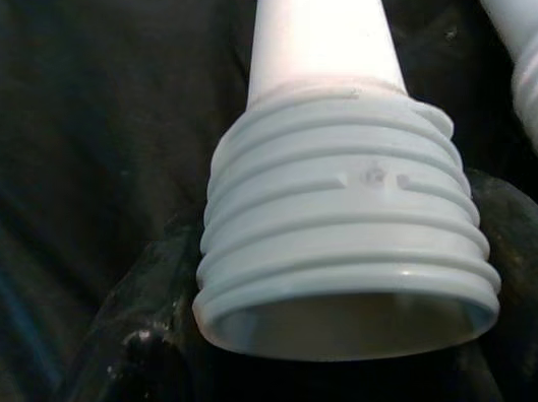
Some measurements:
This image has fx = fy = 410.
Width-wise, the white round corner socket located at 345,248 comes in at 4.2 centimeters.
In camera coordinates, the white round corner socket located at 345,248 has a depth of 5.3 centimeters.
